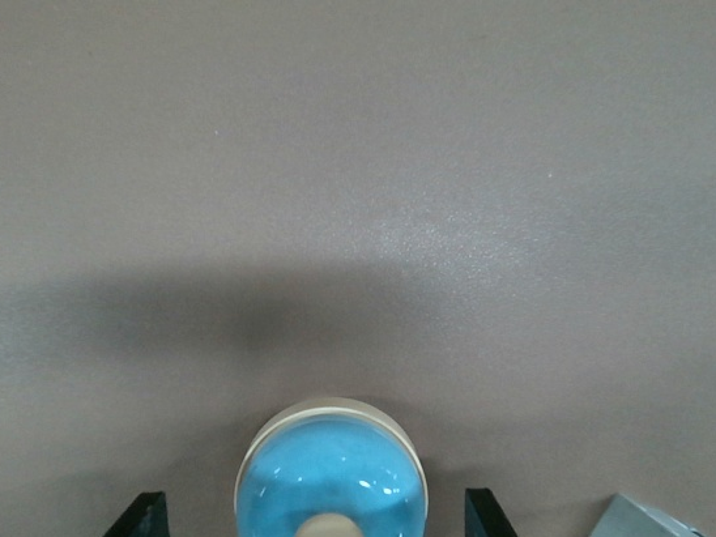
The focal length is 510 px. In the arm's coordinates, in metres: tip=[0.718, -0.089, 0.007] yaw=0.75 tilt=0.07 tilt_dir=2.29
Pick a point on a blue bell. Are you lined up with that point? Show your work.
Blue bell: at (331, 506)
Where the gripper would land: (315, 499)
Offset right in the picture ≈ 0.005 m
Offset up in the picture ≈ 0.009 m
Picture right, in the arm's axes = (cos(yaw), sin(yaw)) = (cos(0.75), sin(0.75)) = (0.732, 0.682)
Picture up, in the arm's axes = (-sin(yaw), cos(yaw)) = (-0.682, 0.732)
Move = offset right × picture right + offset up × picture up = 0.005 × (0.732, 0.682) + 0.009 × (-0.682, 0.732) = (-0.002, 0.010) m
Target = tip + move = (0.718, -0.089) + (-0.002, 0.010) = (0.716, -0.079) m
Length of the move = √((-0.002)² + 0.010²) = 0.010 m
Lined up (within 0.02 m)? 0.010 < 0.02, so yes
